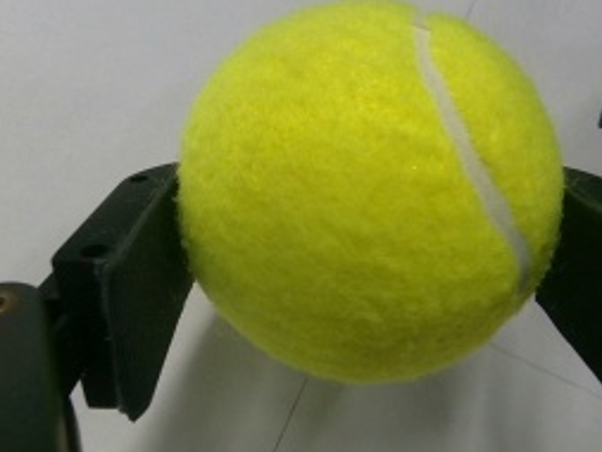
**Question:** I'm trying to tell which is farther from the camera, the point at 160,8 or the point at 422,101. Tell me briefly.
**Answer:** Probably the point at 160,8.

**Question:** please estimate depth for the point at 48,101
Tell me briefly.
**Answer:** Somewhere near 6.3 in.

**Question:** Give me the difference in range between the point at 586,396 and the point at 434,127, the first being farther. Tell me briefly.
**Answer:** Close to 2.8 in.

